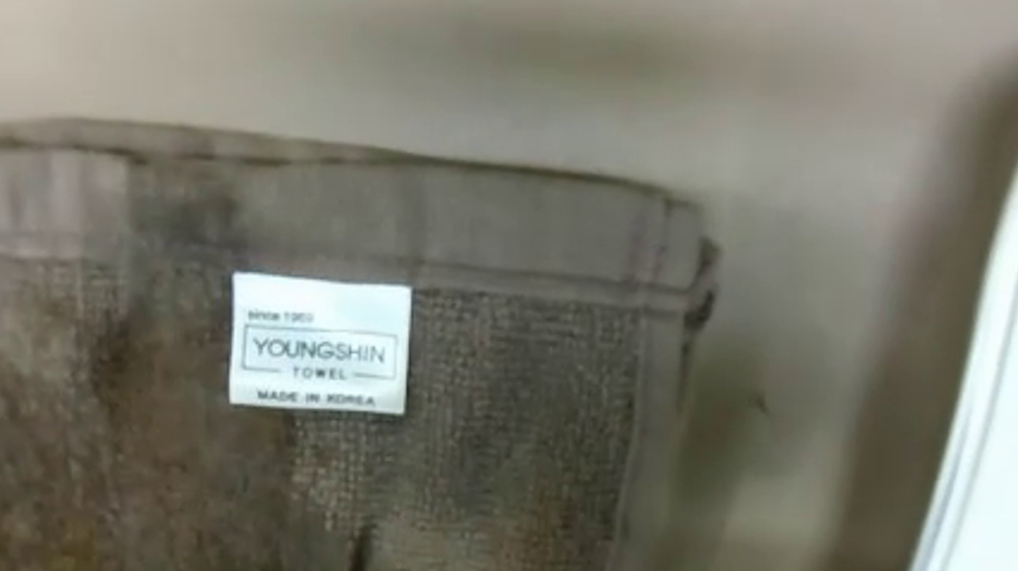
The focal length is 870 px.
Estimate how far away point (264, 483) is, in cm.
15.7
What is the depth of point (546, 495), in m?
0.150
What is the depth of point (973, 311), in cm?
14.0
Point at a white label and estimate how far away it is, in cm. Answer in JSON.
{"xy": [314, 342], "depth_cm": 14.8}
